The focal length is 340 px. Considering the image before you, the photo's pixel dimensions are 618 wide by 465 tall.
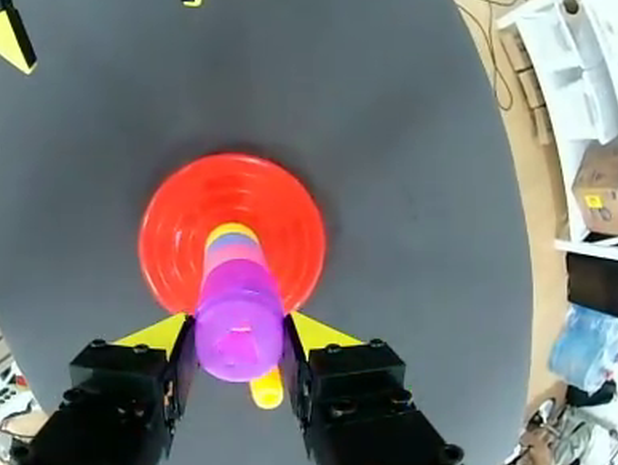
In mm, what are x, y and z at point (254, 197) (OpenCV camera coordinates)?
(-47, -30, 290)

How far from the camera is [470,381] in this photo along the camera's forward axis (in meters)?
0.420

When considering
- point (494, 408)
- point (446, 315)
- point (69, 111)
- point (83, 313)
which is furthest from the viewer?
point (494, 408)

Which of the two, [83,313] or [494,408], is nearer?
[83,313]

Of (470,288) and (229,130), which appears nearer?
(229,130)

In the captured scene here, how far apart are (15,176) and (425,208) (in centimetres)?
44.5

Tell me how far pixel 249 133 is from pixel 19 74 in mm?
268

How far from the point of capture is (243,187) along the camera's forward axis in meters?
0.287

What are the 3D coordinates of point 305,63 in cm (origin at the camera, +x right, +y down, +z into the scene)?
(0.1, -16.8, 30.7)

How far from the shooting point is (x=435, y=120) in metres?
0.350

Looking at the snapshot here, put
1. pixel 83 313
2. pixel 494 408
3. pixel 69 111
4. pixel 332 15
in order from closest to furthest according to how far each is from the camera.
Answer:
1. pixel 69 111
2. pixel 83 313
3. pixel 332 15
4. pixel 494 408

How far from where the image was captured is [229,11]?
28.1cm

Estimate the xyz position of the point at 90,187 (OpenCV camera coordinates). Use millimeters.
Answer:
(-207, -39, 272)

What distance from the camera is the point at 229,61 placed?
0.289 metres

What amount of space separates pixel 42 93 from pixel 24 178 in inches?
3.61

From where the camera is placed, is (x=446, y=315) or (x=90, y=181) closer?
(x=90, y=181)

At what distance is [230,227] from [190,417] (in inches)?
9.21

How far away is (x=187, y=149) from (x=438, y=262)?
0.298m

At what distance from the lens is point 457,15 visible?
0.343 meters

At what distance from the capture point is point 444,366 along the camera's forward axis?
1.316ft

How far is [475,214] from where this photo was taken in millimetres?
379

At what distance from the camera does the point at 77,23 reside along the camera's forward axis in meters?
0.240

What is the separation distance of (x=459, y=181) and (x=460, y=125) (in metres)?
0.066
